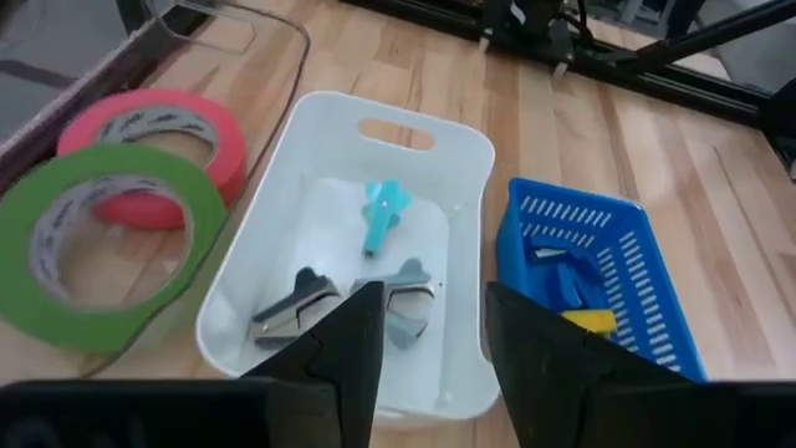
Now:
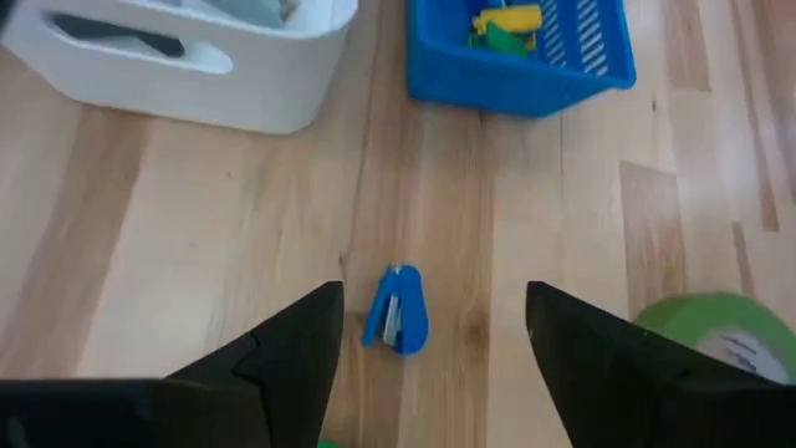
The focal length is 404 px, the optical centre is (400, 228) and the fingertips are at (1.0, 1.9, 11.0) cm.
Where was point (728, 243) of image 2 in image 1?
out of view
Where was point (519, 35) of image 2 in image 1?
[597, 333]
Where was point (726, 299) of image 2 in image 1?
out of view
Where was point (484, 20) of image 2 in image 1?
[567, 321]
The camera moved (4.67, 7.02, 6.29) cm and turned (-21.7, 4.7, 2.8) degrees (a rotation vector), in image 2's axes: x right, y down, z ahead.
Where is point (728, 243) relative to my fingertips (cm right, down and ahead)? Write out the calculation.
Match in image 1: out of view, so can't triangulate
Depth by eye ≈ 26.5 cm
Right of the camera ≈ 21.8 cm
Down from the camera ≈ 1.0 cm
From the fingertips = (right, down, depth) − fingertips = (21.8, 1.0, 26.5) − (1.0, 1.9, 11.0) = (20.8, -0.9, 15.5) cm
Between the fingers? no
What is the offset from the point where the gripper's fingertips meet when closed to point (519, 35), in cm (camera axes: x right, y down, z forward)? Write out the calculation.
Match in image 1: (597, 333)
Lens distortion: small
With the camera's turn undone = (597, 333) rotated by (21.7, -4.7, -2.8) degrees = (555, 168)
Disparity in y = 168 − 35 = 133 px
Pixels from centre = 168 − 228 = -60 px
Depth = (focal length × move down − pixels from centre × move ahead) ÷ disparity = (404 × 7.02 − (-60) × 6.29) ÷ 133 = (2836.08 − (-377.4)) ÷ 133 = 3213.48 ÷ 133 = 24.2 cm
Right of the camera = (x − centre x) × depth ÷ focal length = (519 − 400) × 24.2 ÷ 404 = 7.1 cm
Down from the camera = (y − centre y) × depth ÷ focal length = (35 − 228) × 24.2 ÷ 404 = -11.6 cm
From the fingertips = (right, down, depth) − fingertips = (7.1, -11.6, 24.2) − (1.0, 1.9, 11.0) = (6.1, -13.5, 13.2) cm
Between the fingers? no
